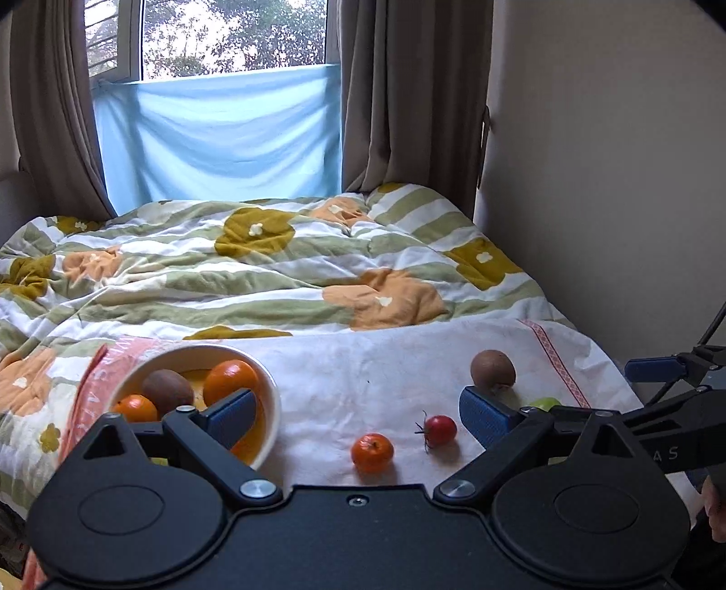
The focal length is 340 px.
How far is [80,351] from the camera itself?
0.62 meters

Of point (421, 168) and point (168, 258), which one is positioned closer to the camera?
point (168, 258)

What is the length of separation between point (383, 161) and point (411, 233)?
1.085 feet

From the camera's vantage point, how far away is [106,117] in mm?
1018

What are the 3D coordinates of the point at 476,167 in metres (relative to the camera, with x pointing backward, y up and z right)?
(-1.326, 0.651, 0.522)

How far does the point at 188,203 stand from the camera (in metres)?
1.10

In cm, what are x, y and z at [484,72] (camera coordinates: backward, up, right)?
(-107.4, 101.3, 52.7)

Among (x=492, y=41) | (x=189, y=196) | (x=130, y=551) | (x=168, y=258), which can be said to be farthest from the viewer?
(x=189, y=196)

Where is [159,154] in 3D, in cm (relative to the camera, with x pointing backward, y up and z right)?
(-122.6, 73.8, -91.2)

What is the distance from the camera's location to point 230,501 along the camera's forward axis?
0.200 feet

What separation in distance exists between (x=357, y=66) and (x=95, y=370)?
124.0 cm

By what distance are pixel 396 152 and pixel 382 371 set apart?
40.28 inches

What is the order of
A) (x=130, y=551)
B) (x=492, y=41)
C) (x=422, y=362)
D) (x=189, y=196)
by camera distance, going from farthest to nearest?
(x=189, y=196), (x=492, y=41), (x=422, y=362), (x=130, y=551)

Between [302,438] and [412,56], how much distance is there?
1.28 m

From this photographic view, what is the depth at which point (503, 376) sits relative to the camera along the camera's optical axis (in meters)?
0.35

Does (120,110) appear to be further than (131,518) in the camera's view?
Yes

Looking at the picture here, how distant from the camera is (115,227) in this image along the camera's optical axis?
3.564 ft

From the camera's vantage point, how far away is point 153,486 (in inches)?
2.15

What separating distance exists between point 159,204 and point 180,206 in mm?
142

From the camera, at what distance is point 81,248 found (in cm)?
88.1

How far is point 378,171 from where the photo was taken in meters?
1.23

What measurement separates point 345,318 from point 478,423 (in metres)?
0.62

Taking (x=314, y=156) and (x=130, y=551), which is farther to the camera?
(x=314, y=156)
